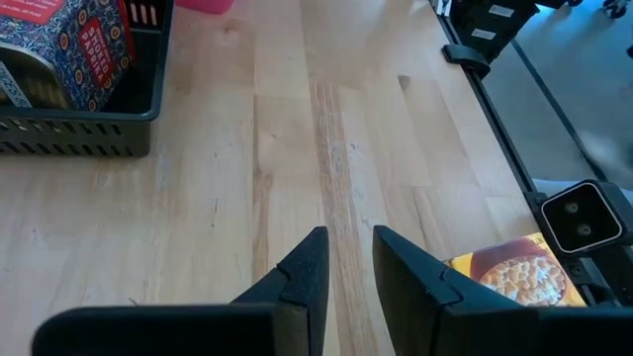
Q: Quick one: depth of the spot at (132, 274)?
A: Approx. 164 millimetres
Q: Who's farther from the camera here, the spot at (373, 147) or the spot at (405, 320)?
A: The spot at (373, 147)
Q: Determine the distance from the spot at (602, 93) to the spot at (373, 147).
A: Approx. 2872 millimetres
